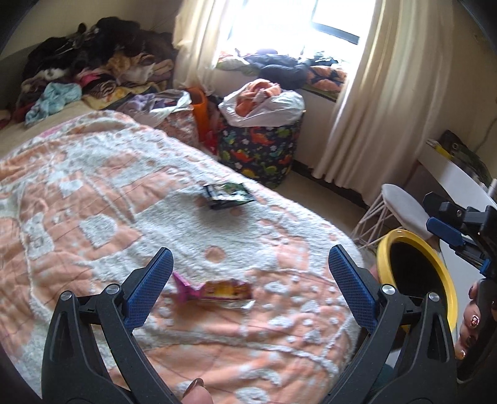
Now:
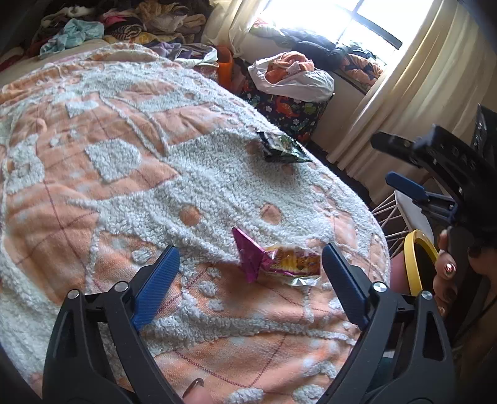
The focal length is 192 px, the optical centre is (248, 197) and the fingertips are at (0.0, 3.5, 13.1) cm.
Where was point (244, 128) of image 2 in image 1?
[194, 185]
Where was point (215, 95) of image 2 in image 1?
[172, 157]
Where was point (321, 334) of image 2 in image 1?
[262, 346]
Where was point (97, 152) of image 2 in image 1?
[87, 226]
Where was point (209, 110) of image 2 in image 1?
[166, 174]
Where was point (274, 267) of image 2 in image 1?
[208, 296]
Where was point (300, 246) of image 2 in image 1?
[235, 277]
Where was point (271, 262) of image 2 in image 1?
[203, 293]
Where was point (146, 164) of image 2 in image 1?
[120, 231]
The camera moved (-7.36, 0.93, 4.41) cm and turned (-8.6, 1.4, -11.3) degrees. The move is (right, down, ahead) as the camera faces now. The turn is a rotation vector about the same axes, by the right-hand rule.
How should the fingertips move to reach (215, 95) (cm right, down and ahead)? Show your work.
In image 1: (172, 157)
Lens distortion: large, but it has little effect on this depth
Corrected for the turn = (172, 157) rotated by (8.6, -1.4, 11.3) degrees = (175, 110)
Shift in x = 175 − 215 = -40 px
Pixels from centre = 175 − 248 = -73 px
Depth = (focal length × move right − pixels from centre × move ahead) ÷ shift = (192 × (-7.36) − (-73) × 4.41) ÷ (-40) = (-1413.12 − (-321.93)) ÷ (-40) = -1091.19 ÷ (-40) = 27.3 cm
Right of the camera ≈ -5.2 cm
Down from the camera ≈ -16.4 cm
Offset = (right, down, depth) − fingertips = (-5.2, -16.4, 27.3) − (0.0, 3.5, 13.1) = (-5.2, -19.9, 14.2) cm
Is that point where the fingertips would close? no
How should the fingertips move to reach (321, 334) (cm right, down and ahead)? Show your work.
In image 1: (262, 346)
Lens distortion: too large to triangulate
Depth by eye ≈ 11.2 cm
Right of the camera ≈ 5.7 cm
Down from the camera ≈ 10.6 cm
Offset = (right, down, depth) − fingertips = (5.7, 10.6, 11.2) − (0.0, 3.5, 13.1) = (5.7, 7.1, -1.9) cm
Is that point where the fingertips would close? no
